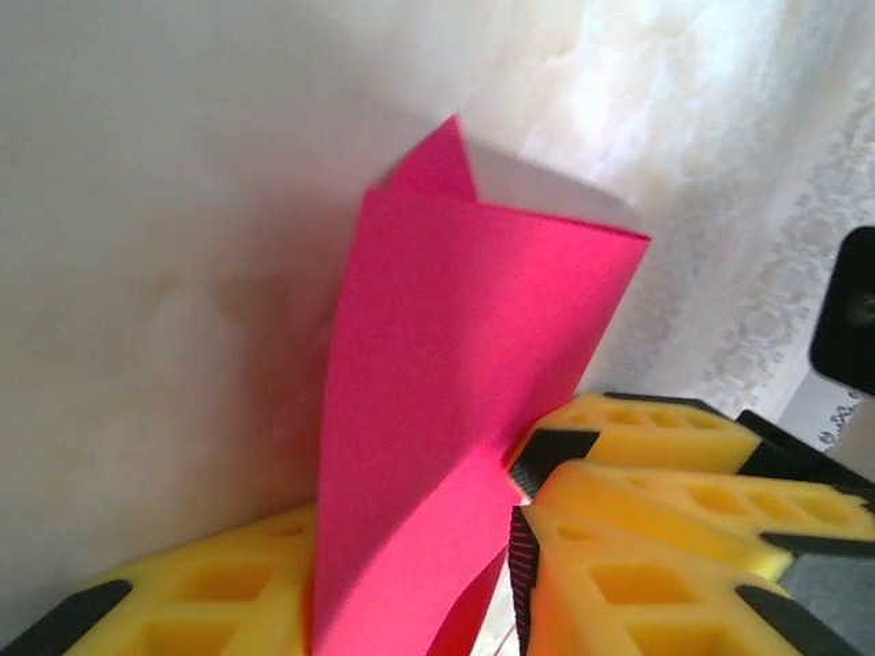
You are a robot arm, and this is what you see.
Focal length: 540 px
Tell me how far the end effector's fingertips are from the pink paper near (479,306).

0.041 m

